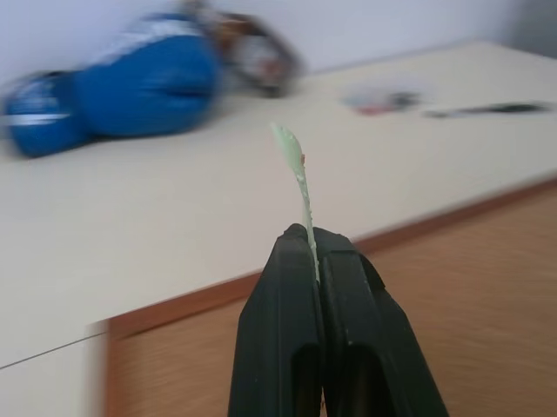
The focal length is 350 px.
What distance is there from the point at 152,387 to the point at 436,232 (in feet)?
0.74

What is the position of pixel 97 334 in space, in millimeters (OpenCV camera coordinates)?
(-119, 83, 223)

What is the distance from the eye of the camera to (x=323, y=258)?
7.4cm

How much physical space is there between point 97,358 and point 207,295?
7.6cm

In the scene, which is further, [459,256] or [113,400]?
[459,256]

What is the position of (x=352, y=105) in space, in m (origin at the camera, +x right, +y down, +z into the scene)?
(0.107, -0.150, 0.491)

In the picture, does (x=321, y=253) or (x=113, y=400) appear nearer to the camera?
(x=321, y=253)

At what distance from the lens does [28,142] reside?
405mm

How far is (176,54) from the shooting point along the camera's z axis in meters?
0.41

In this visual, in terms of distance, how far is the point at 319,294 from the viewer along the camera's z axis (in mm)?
67

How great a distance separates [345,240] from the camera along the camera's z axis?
0.272 feet

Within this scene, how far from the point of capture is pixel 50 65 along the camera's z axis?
0.45 metres

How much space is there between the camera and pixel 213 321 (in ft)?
0.71

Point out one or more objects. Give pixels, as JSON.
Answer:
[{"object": "boxing glove", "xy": [130, 92]}]

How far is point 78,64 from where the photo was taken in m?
0.46

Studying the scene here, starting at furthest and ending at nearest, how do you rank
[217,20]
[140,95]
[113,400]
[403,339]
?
[217,20] > [140,95] > [113,400] > [403,339]

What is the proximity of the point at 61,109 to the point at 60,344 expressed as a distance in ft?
1.00

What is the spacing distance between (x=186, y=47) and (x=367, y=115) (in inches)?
9.75
